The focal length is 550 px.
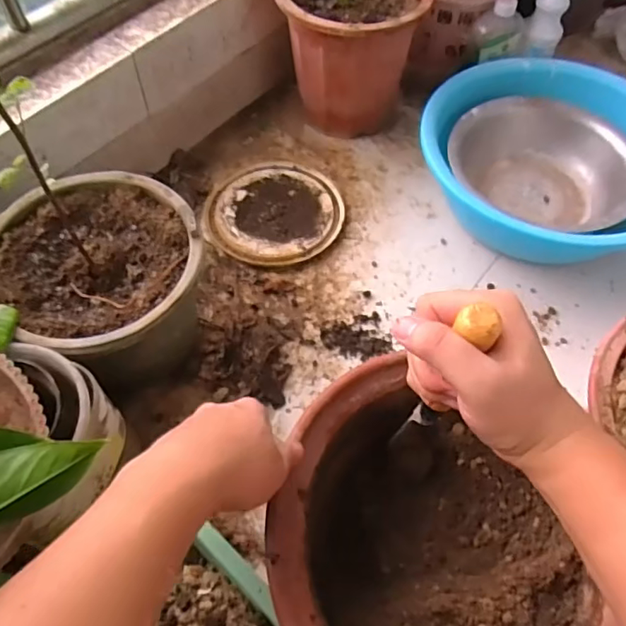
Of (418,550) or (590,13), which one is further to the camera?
(590,13)

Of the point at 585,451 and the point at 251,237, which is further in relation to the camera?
the point at 251,237

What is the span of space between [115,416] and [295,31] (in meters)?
0.589

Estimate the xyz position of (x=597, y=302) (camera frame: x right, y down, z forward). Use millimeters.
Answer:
(372, -13, 716)

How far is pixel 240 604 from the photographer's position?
1.381 ft

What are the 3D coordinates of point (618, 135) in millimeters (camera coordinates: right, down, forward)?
(432, -251, 774)

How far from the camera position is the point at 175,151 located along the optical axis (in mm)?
859

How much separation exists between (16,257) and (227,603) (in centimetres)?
39.8

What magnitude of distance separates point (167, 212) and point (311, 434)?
1.008 ft

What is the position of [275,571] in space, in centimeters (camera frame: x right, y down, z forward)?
(-2.6, 17.7, 37.6)

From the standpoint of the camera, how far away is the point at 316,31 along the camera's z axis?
72.6cm

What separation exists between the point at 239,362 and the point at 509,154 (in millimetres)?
532

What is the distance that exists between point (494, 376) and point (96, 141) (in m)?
0.643

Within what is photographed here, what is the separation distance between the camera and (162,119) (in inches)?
31.75

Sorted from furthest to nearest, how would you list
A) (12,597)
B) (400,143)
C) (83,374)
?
(400,143) → (83,374) → (12,597)

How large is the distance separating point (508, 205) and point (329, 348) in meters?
0.340

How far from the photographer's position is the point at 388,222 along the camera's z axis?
808 millimetres

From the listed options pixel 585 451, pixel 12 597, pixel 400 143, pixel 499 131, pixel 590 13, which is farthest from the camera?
pixel 590 13

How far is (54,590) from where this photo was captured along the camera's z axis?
218 millimetres

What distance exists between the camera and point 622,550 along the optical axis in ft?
0.836

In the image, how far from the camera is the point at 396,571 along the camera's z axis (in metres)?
0.513

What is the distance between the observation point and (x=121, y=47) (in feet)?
2.301

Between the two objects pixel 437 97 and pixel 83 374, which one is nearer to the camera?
pixel 83 374
